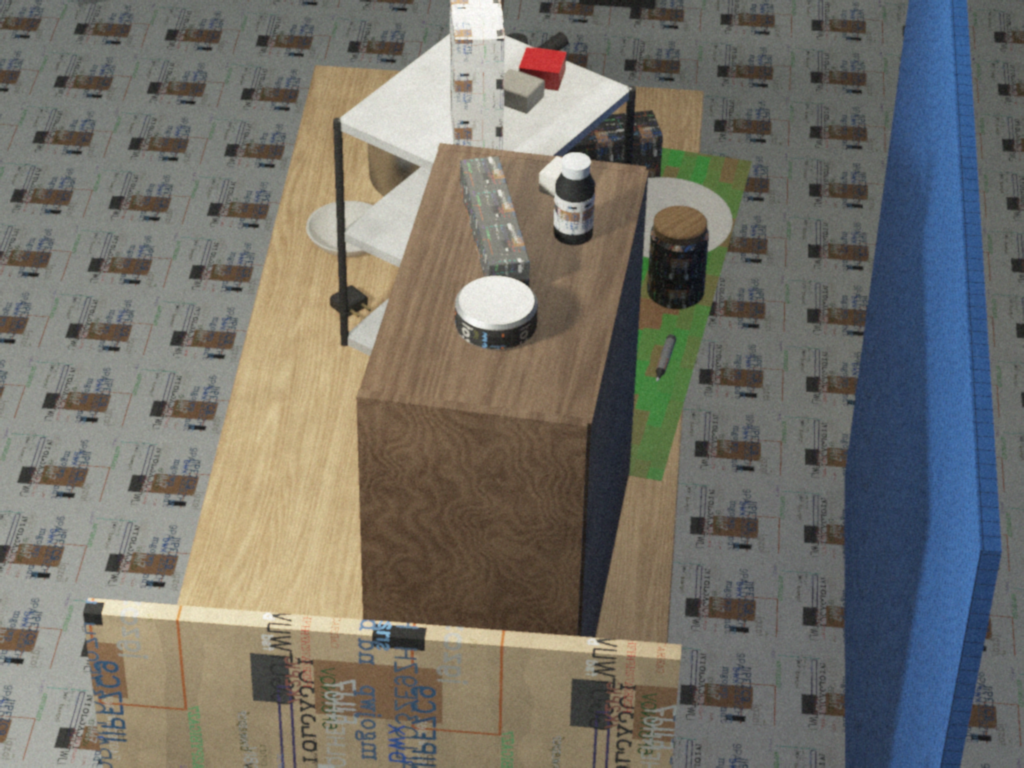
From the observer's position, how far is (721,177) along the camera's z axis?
3.76 metres

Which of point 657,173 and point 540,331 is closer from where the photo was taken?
point 540,331

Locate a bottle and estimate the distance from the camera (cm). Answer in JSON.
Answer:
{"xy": [574, 201], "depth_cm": 285.9}

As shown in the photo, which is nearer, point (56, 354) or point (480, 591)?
point (480, 591)

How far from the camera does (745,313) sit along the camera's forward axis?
15.449 ft

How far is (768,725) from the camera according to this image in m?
4.00

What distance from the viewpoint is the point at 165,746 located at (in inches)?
109.48

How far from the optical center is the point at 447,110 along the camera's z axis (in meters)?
3.26

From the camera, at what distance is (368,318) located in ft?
11.46

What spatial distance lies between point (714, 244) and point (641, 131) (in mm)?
202

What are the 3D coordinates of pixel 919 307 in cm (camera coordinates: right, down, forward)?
(49.6, -9.3, 328.2)

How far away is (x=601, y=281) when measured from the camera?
2854mm

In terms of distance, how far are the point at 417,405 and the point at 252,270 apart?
83.31 inches

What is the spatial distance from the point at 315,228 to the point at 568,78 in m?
0.49

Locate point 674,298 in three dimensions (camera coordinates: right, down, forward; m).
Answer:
(0.212, -0.112, 3.519)

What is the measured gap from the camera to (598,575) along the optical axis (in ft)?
9.92

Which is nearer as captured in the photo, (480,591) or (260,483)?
(480,591)

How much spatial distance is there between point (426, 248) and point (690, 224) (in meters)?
0.67
